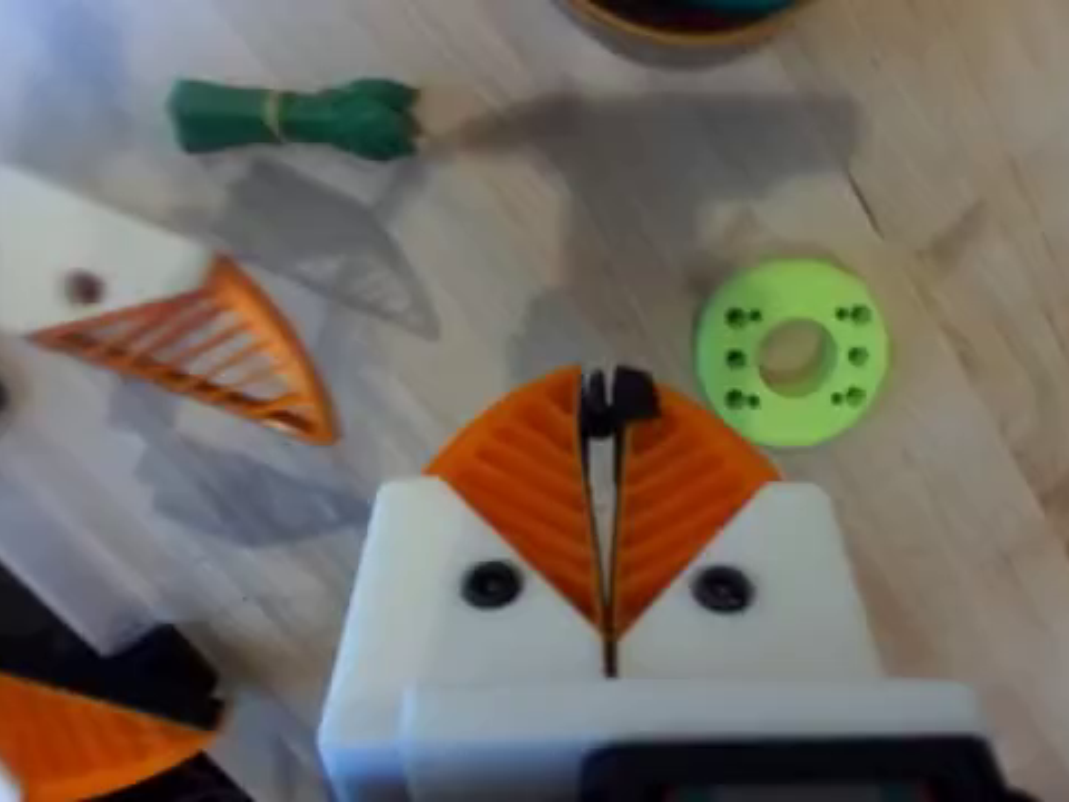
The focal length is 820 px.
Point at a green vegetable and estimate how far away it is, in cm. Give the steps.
Position in the image: (295, 116)
Edge pixels: (170, 120), (417, 120)
Apparent span = 417 - 170 = 247 px
Real span ≈ 10.1 cm
Depth = focal length · real span / apparent span = 820 · 10.1 / 247 = 33.5 cm
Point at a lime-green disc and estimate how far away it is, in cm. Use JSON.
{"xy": [793, 353], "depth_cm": 39.4}
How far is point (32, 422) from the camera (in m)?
0.386
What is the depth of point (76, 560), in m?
0.405
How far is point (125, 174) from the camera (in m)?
0.360
